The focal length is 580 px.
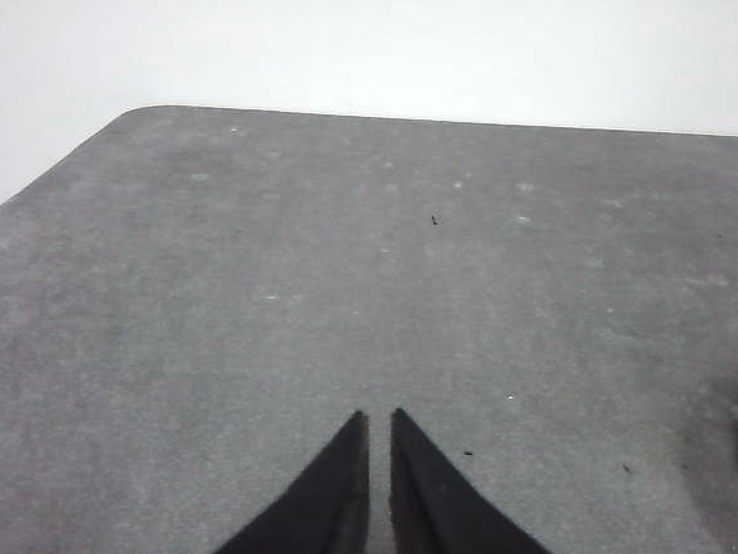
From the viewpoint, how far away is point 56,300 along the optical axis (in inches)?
14.10

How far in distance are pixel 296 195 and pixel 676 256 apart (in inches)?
12.30

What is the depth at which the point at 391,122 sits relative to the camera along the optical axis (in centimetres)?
69.8

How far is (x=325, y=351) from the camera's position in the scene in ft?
1.074

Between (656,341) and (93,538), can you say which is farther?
(656,341)

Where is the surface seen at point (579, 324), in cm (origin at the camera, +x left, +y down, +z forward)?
(-13.3, 3.0, 36.1)

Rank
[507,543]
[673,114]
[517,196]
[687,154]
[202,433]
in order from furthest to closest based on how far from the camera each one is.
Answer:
[673,114] > [687,154] > [517,196] > [202,433] > [507,543]

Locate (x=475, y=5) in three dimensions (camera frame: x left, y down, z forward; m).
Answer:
(-0.118, -0.301, 0.647)

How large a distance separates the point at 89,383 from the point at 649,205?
473mm

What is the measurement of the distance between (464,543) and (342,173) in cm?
50.2

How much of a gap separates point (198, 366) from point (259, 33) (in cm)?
47.7

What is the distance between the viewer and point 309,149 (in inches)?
23.89

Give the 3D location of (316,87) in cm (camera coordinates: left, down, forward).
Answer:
(6.2, -22.5, 69.2)

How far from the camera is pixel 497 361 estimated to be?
1.073ft

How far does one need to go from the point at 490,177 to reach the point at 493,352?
0.902 feet

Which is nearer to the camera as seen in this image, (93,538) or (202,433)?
(93,538)

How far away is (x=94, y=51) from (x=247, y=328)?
0.499 metres

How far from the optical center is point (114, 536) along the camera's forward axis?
0.743ft

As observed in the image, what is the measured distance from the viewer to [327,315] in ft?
1.170

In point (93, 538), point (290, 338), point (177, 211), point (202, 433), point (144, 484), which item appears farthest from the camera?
point (177, 211)

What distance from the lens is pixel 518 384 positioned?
12.23 inches

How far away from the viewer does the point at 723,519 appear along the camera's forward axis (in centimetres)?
24.2

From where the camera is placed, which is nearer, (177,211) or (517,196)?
(177,211)
